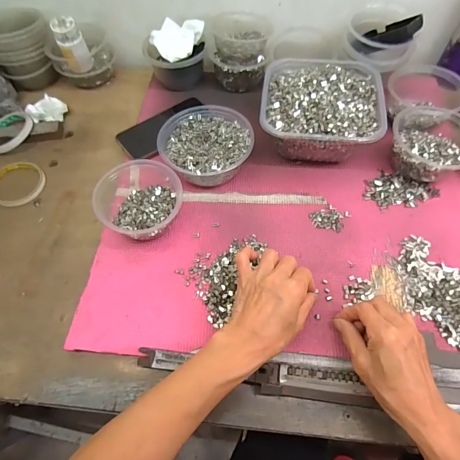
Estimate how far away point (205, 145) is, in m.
0.47
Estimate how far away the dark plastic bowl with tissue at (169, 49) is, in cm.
59.4
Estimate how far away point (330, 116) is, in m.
0.47
